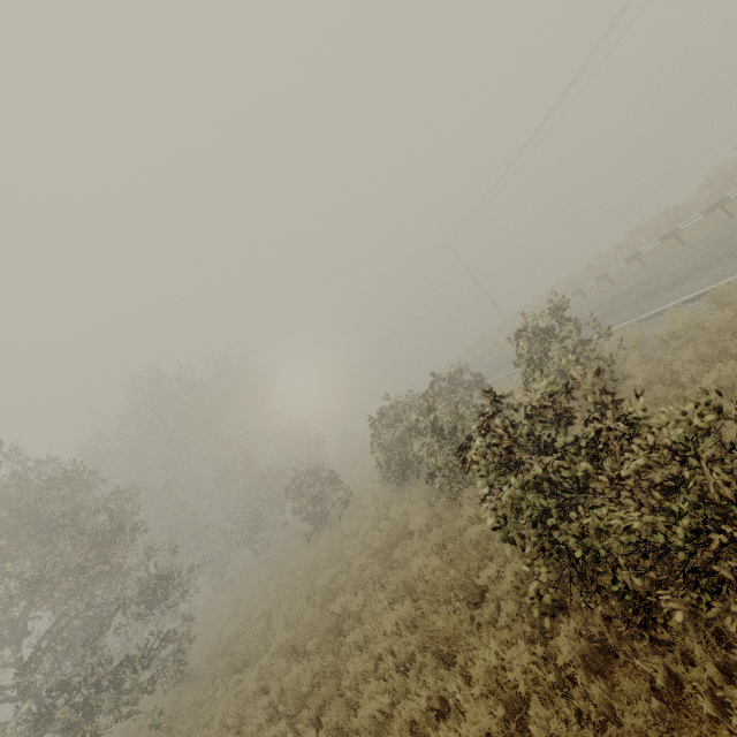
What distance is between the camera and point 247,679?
390 inches

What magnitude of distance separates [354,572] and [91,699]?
7.36m

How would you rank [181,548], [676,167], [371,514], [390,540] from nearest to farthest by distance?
[390,540] → [371,514] → [181,548] → [676,167]

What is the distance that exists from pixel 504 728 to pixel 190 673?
15.2 meters

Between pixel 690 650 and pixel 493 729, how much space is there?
7.06 ft

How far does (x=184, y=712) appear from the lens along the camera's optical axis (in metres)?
12.1

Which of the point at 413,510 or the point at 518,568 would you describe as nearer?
the point at 518,568

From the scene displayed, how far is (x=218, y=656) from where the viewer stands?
13133mm

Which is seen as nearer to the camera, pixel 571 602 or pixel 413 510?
pixel 571 602

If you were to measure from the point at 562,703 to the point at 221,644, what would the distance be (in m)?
15.7

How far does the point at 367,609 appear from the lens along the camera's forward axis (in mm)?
8977

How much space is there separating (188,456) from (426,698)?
3046cm

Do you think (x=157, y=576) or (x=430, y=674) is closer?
(x=430, y=674)

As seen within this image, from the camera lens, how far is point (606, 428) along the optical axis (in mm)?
3756

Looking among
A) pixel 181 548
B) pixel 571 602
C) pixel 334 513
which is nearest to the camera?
pixel 571 602

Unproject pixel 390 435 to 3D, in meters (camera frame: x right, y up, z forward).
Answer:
(0.86, -2.57, 14.07)

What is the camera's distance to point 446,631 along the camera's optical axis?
581 cm

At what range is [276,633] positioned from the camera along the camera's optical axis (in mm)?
11586

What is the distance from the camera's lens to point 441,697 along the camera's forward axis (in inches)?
210

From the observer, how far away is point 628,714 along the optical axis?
324cm

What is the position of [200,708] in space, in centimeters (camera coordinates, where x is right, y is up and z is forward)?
(-486, -987, 1069)
